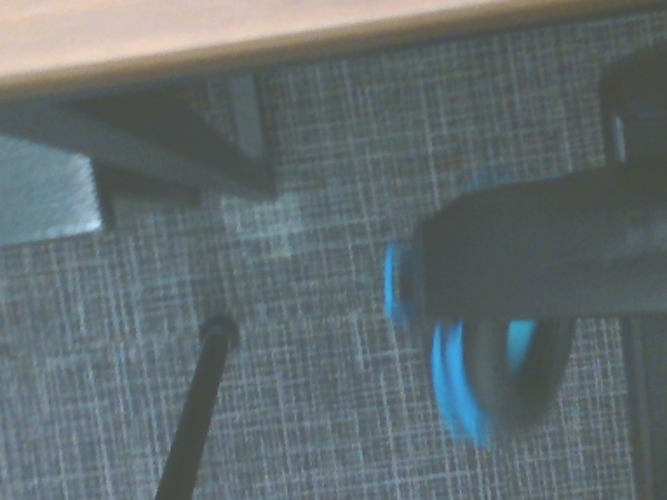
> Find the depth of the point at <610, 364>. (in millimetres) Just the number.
902
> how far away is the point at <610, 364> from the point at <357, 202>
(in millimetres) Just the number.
254
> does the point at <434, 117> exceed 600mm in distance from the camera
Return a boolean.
True
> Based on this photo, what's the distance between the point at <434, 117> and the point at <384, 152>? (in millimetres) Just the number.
51
